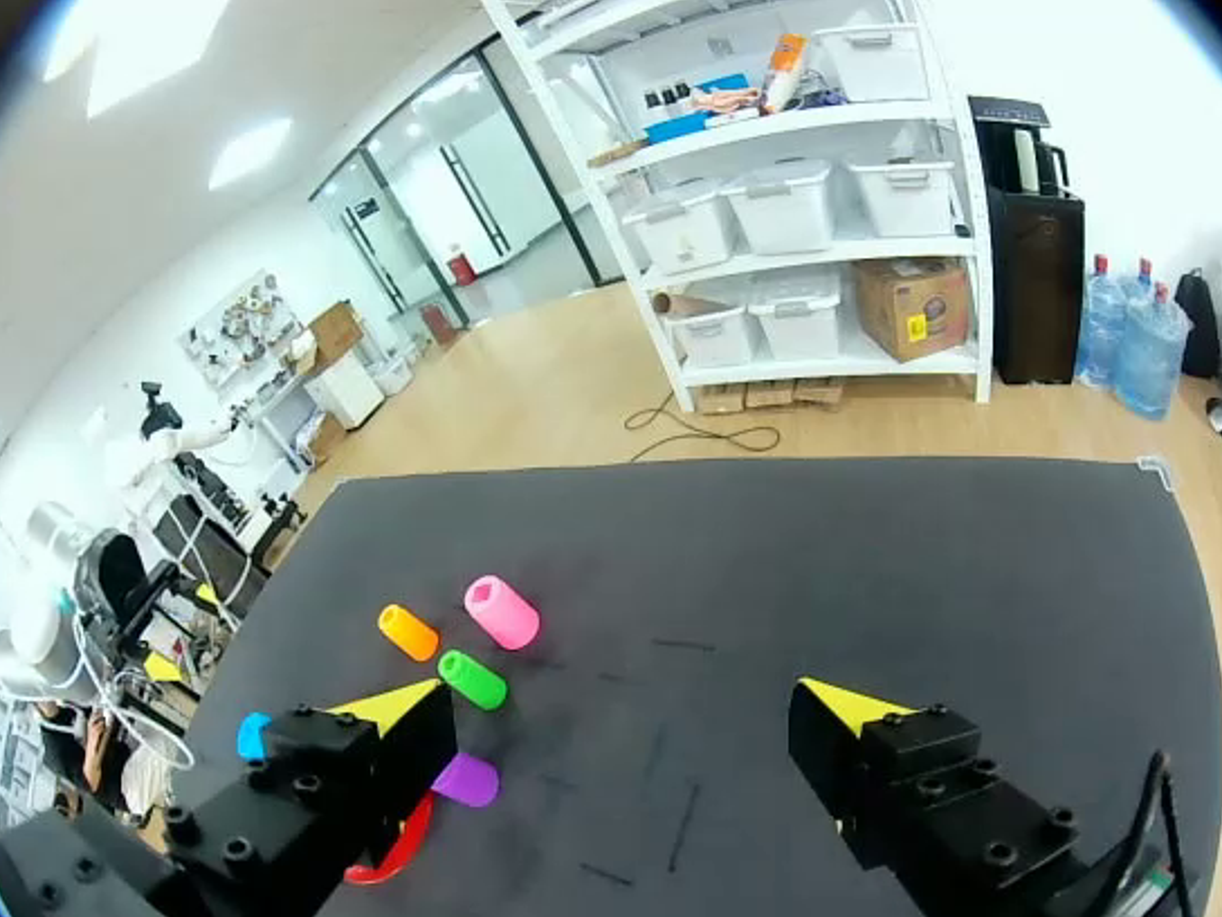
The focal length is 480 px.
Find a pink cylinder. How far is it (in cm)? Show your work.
Location: (504, 612)
Opposite edges: (470, 584), (534, 641)
Apparent span = sqrt((534 - 470)**2 + (641 - 584)**2) = 86 px
Physical span ~ 6.8 cm
Depth = focal length * physical span / apparent span = 480 * 6.8 / 86 = 38.0 cm
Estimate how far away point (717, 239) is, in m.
1.151
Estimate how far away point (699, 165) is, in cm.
133.5
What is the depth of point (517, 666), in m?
0.357
